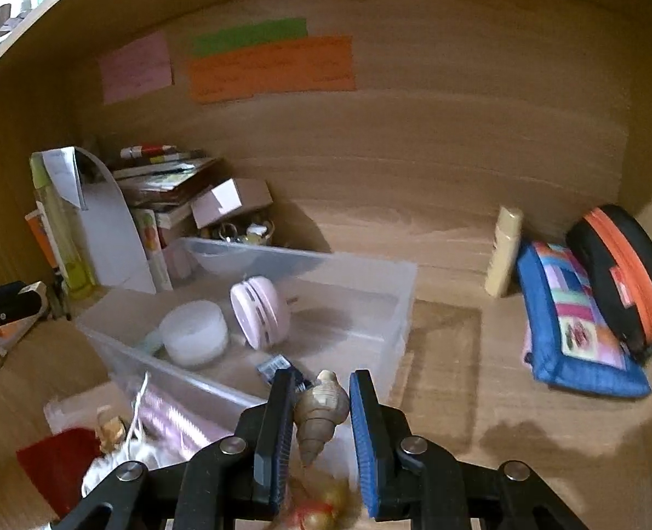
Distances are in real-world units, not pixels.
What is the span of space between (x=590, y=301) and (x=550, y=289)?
41 millimetres

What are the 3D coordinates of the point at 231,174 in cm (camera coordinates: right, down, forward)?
(-12.2, -12.0, 42.1)

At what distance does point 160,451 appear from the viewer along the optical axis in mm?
150

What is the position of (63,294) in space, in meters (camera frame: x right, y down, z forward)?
(-0.396, 0.033, 0.400)

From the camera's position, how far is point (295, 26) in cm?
30.4

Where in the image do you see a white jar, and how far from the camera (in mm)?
(193, 332), 281 mm

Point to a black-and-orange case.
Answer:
(624, 274)

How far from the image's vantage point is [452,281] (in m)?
0.379

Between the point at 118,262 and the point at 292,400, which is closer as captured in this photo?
the point at 292,400

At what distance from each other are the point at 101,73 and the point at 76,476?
1.746 feet

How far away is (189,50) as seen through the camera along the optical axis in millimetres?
343

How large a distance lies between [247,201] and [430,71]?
0.242 meters

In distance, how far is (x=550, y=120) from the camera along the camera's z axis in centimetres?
27.5

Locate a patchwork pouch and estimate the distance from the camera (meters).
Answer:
(575, 329), 0.210 meters

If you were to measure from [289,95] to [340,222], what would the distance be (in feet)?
0.544

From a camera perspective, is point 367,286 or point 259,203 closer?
point 367,286

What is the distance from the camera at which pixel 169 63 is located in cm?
35.7

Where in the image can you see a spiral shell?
(318, 411)

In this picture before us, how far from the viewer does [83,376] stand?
10.75 inches

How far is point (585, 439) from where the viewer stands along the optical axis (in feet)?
0.604

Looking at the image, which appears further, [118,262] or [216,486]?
[118,262]

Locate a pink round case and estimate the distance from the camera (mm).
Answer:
(261, 318), 265 mm
